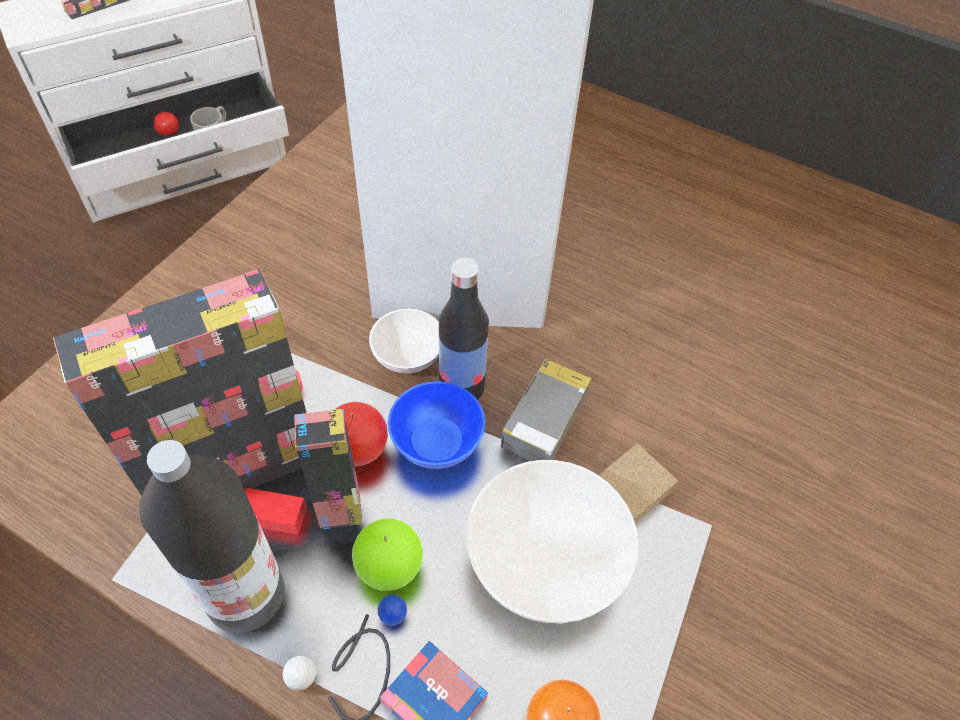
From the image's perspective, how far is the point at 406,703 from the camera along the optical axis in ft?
2.688

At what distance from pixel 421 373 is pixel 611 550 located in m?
0.342

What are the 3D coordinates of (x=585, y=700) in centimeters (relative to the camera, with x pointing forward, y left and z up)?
(79.3, -10.2, -33.0)

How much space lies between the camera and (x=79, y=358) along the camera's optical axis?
2.376ft

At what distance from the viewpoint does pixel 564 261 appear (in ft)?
3.990

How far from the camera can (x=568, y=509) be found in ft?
3.168

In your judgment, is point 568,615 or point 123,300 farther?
point 123,300

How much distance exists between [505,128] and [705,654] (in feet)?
1.985

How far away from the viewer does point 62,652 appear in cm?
163.0

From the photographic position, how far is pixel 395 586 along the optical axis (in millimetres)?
879

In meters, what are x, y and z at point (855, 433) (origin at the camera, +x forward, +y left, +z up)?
(1.056, -0.485, -0.095)

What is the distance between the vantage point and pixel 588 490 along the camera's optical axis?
3.134ft

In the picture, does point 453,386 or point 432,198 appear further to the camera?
point 453,386

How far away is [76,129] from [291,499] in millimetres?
1625

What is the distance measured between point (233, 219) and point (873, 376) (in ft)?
3.116

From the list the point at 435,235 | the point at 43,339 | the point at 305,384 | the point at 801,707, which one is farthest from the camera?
the point at 43,339

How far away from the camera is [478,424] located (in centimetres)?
100.9

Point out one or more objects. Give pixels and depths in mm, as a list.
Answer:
- bowl (405,340): 1116 mm
